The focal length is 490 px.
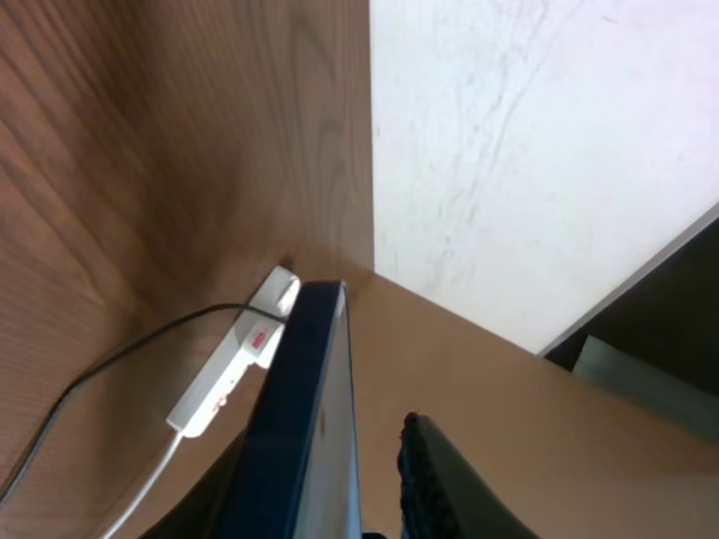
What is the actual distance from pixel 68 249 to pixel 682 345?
850mm

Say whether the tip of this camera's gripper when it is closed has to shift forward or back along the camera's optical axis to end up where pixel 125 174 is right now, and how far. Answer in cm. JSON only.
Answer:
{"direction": "forward", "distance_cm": 19.3}

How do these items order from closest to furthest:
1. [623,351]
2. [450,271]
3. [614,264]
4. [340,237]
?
[614,264]
[340,237]
[450,271]
[623,351]

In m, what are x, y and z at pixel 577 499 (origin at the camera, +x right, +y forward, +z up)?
(0.354, 0.794, -0.374)

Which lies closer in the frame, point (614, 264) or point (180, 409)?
point (180, 409)

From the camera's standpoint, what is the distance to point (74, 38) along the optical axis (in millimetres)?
220

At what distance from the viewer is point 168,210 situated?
340 mm

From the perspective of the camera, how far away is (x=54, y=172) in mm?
244

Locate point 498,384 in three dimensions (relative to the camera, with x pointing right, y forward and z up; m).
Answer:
(0.253, 0.895, -0.209)

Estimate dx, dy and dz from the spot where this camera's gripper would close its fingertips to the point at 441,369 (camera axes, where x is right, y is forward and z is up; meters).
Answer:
(0.156, 0.821, -0.153)

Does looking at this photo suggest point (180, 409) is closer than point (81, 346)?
No

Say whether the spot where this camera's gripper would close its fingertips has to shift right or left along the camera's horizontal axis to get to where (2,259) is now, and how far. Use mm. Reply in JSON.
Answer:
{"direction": "left", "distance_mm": 179}

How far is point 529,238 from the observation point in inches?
24.91

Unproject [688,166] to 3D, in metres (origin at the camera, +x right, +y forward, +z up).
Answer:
(0.282, 0.422, 0.088)

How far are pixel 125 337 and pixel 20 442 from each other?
0.309 ft

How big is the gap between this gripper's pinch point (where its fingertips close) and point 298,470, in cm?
2.9

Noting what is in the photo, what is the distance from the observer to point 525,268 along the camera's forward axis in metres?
0.70

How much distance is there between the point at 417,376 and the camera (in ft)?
2.99

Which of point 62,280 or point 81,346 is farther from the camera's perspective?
point 81,346

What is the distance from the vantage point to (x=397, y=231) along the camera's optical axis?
2.675 feet

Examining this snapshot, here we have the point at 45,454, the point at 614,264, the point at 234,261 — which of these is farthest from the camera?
the point at 614,264

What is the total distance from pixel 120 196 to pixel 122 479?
1.063 ft

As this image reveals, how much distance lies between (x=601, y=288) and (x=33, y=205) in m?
0.63

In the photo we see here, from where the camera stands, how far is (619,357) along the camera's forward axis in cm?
90.4

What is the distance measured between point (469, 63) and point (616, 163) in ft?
0.55

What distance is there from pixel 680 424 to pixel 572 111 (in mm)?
676

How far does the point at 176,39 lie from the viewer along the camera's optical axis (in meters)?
0.27
